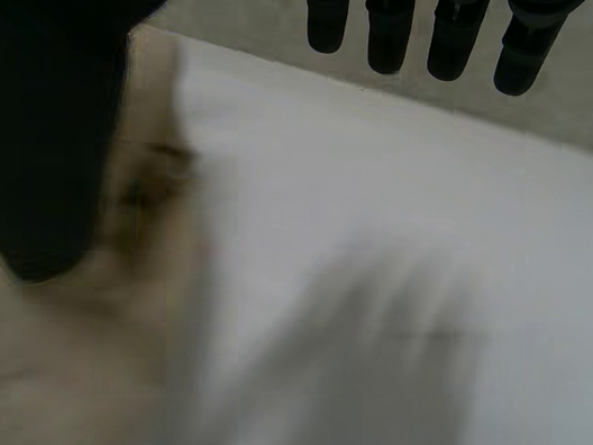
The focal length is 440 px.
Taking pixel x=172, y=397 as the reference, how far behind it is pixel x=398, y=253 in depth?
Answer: Pixel x=398, y=253 is farther by 10 cm.
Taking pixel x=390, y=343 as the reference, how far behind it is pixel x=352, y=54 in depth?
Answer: Pixel x=352, y=54 is farther by 50 cm.
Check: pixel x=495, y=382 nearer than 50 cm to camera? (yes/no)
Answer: yes
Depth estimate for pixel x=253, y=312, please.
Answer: Looks like 24 cm.
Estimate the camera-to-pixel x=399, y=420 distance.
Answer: Its depth is about 20 cm.
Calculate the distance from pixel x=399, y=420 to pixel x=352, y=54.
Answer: roughly 65 cm
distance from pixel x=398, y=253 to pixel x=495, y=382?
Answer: Best guess: 11 cm.
